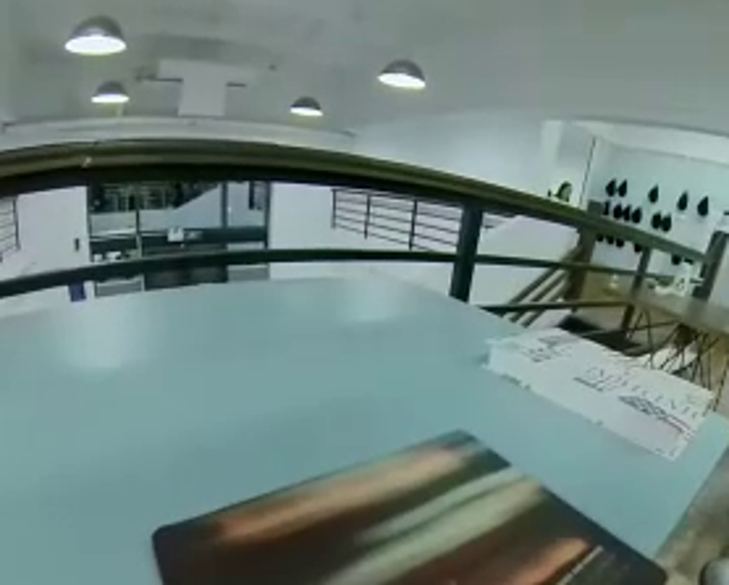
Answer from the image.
Input: I'd like to know how much farther the point at [580, 198] is than the point at [622, 103] from where the camera is.
Output: About 192.2 cm.
Input: From where the camera is, is the dark railing at pixel [182, 174] the more distant one compared to the point at [347, 560]? Return a boolean.
Output: True
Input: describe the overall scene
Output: A pale blue tabletop fills the foreground, with a dark mat-like item with blurry streaks at the front and a white printed sheet or packet on the right. Behind it is a dark metal railing, with white walls and dome-shaped ceiling lamps beyond. On the right, rows of dark items hang on a white wall.
Input: If you measured straight from the point at [318, 407] to the dark railing at pixel [182, 174] with a ruler, what would you get?
Output: About 66.4 cm.
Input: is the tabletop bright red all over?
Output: No, it's pale blue.
Input: Say whether the point at [517, 200] is located less than 60 cm from the camera that shot this. Return a boolean.
Output: False
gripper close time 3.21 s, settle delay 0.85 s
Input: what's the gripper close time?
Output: 3.21 s
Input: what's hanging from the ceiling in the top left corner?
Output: A dome-shaped lamp that's switched on.
